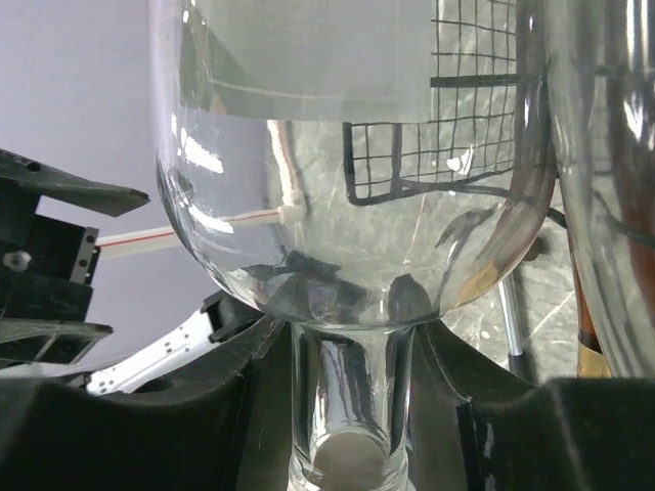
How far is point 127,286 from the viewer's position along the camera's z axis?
0.85 meters

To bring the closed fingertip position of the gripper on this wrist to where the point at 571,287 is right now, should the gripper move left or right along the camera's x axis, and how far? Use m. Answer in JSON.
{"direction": "right", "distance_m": 0.139}

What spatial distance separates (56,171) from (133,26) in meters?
0.45

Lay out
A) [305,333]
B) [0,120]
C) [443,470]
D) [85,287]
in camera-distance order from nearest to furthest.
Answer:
[443,470] < [305,333] < [85,287] < [0,120]

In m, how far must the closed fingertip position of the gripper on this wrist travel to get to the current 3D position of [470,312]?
0.23

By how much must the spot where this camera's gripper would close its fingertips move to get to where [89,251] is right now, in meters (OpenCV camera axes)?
(-0.201, -0.013, 0.230)

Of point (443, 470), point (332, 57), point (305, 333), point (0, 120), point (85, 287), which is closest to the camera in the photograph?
point (443, 470)

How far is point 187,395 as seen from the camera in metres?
0.06

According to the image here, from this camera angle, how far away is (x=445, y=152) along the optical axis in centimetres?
9.2

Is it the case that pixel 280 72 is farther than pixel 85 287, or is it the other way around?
pixel 85 287

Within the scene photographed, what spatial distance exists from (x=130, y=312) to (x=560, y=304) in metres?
0.80

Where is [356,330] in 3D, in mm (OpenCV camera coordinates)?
(7, 20, 107)

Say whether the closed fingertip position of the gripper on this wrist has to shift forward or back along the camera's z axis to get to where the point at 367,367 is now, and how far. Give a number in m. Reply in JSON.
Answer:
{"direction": "back", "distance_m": 0.035}

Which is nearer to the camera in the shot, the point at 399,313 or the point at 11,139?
the point at 399,313

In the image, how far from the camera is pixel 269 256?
10.0 centimetres

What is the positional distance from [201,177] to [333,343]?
51 mm

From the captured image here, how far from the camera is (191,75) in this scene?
97 mm

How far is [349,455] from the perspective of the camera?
4.57 inches

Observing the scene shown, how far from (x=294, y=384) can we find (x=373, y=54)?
0.08m

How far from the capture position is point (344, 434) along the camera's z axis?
0.12 m

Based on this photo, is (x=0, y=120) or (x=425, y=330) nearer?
(x=425, y=330)

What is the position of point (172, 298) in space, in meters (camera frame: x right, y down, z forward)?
(-0.300, 0.103, 0.904)

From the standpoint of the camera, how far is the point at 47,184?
0.33 m

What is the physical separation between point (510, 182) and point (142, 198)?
285 mm

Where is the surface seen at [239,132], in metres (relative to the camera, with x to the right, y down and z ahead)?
(-0.018, -0.024, 0.096)

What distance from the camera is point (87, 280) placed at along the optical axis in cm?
37.8

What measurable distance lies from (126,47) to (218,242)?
0.71 m
